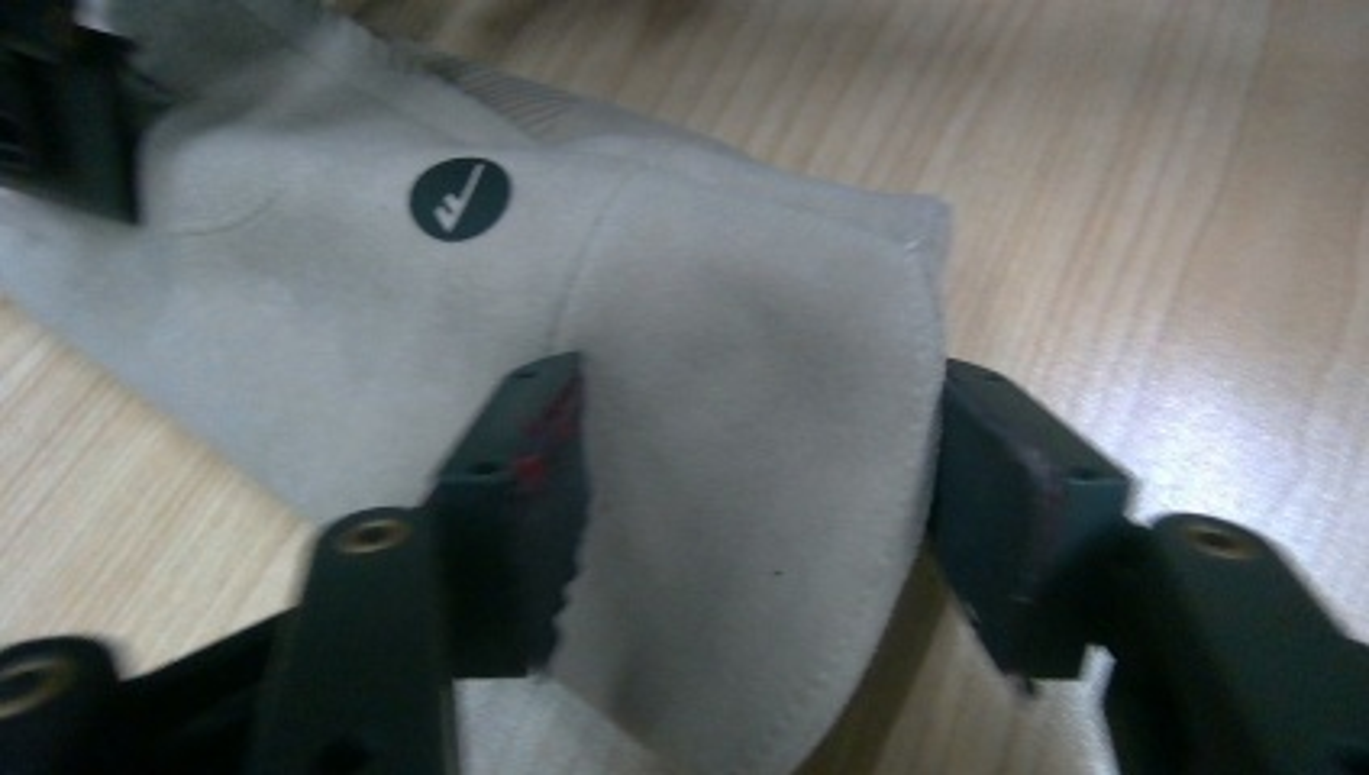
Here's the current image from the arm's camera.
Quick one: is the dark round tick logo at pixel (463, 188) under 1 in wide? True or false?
True
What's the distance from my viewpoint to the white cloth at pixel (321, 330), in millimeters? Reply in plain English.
From where the picture was taken, the white cloth at pixel (321, 330) is about 112 mm away.
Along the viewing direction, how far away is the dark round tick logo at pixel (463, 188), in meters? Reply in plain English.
The dark round tick logo at pixel (463, 188) sits 0.101 m from the camera.
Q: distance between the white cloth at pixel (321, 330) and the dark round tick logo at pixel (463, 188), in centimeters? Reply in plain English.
Taking depth into account, the white cloth at pixel (321, 330) and the dark round tick logo at pixel (463, 188) are 3.4 cm apart.
